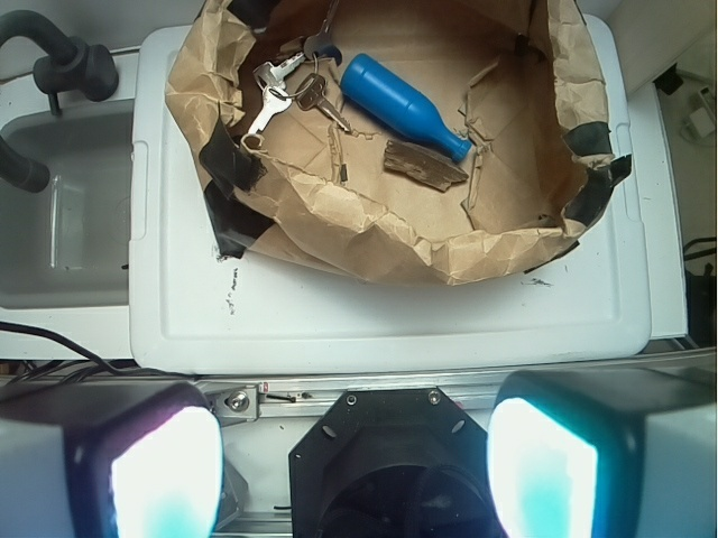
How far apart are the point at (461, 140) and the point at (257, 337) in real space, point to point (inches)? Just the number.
8.6
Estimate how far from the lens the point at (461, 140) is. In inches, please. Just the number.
11.0
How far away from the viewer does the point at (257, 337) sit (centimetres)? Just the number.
28.5
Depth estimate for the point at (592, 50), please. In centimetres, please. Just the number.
19.0
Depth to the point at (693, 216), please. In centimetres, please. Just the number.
29.0
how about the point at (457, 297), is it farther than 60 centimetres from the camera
No
